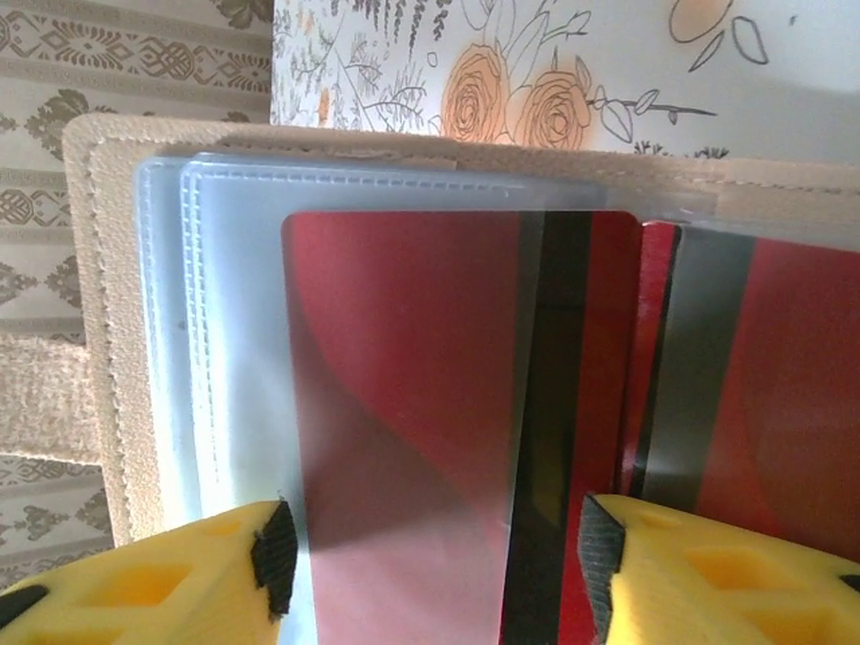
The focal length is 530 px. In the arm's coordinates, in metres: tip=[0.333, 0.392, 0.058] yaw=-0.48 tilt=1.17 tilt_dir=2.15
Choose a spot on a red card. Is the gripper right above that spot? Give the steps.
Red card: pixel (403, 403)
Going straight down, the gripper lands at: (440, 522)
Offset right in the image ≈ 0.008 m (measured parallel to the ground, though from here the point appears left of the landing spot)
Offset up in the image ≈ 0.022 m
Image right, in the arm's axes = (cos(yaw), sin(yaw)) = (cos(-0.48), sin(-0.48)) = (0.887, -0.462)
Image up, in the arm's axes = (-sin(yaw), cos(yaw)) = (0.462, 0.887)
Move = offset right * image right + offset up * image up = 0.008 * (0.887, -0.462) + 0.022 * (0.462, 0.887) = (0.017, 0.016) m
New position = tip + move = (0.333, 0.392) + (0.017, 0.016) = (0.350, 0.408) m
Length of the move = sqrt(0.017^2 + 0.016^2) = 0.023 m
Lined up (within 0.02 m)? 0.023 >= 0.02, so no
